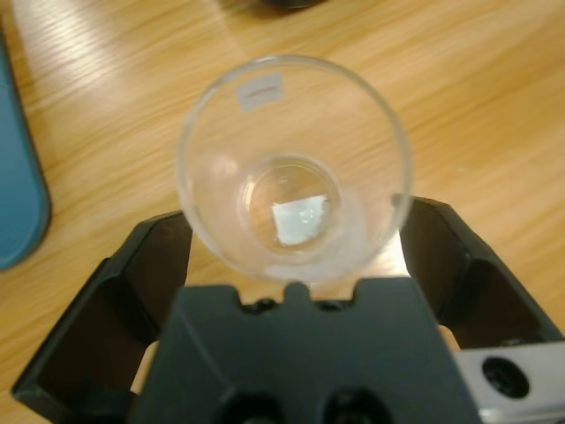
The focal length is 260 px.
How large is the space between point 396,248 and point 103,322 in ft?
0.488

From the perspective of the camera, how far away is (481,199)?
0.166 m

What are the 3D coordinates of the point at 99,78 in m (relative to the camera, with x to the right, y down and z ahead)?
(-0.120, -0.096, 0.164)

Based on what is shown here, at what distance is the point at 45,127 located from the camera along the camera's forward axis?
0.527ft

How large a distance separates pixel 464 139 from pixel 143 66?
211 millimetres

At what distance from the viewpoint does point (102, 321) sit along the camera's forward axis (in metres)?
0.069

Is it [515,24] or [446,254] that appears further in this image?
[515,24]

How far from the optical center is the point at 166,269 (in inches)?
3.65

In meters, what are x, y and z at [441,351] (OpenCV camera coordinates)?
(0.026, 0.021, 0.044)

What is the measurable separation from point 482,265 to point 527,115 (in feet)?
0.561

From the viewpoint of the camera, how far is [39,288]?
0.502 feet

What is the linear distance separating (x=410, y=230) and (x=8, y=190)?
228 mm

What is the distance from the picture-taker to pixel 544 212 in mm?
166

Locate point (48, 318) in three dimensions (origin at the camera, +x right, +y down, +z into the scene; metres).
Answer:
(-0.142, 0.053, 0.152)

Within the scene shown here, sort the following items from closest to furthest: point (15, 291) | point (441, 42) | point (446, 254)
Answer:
point (446, 254) < point (15, 291) < point (441, 42)

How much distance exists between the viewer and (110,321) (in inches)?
2.81

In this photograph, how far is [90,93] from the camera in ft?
0.535

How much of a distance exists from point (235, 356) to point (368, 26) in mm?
212

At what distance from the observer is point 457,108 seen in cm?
17.1

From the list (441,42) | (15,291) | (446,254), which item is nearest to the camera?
(446,254)

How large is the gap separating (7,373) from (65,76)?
187mm

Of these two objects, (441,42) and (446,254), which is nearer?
(446,254)
